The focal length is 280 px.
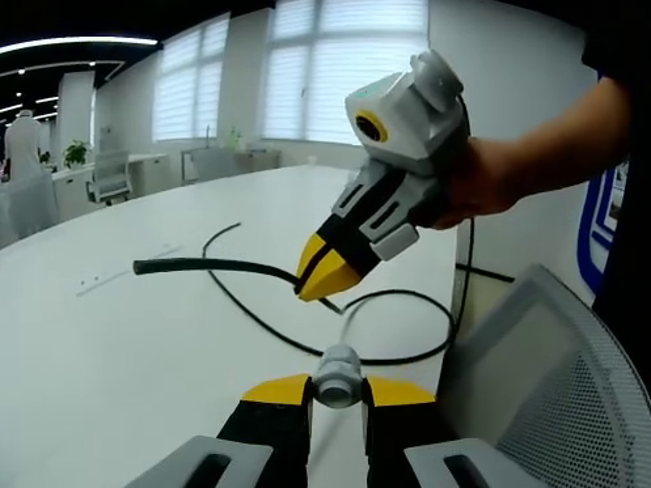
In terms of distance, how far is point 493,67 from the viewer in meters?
1.661

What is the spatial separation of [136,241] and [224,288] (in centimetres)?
35.8

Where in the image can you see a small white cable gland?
[338, 374]

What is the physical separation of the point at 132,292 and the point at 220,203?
0.603 metres

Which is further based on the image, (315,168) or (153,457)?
(315,168)

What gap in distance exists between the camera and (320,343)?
0.353 metres

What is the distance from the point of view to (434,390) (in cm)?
27.8

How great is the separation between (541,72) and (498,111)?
61.4cm

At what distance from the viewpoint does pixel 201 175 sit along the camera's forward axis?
4.897ft

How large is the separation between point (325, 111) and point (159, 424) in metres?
2.764

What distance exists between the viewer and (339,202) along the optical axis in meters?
0.243

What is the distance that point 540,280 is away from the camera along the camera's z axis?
24.0 centimetres

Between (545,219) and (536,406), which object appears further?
(545,219)

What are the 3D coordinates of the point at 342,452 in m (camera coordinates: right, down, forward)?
(0.014, 0.195, 0.206)

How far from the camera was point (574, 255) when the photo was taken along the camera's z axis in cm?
165.2

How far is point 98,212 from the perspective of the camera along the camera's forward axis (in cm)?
80.5

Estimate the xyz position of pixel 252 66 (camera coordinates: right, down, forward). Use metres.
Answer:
(-0.889, -2.127, 2.732)

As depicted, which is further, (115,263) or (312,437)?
(115,263)
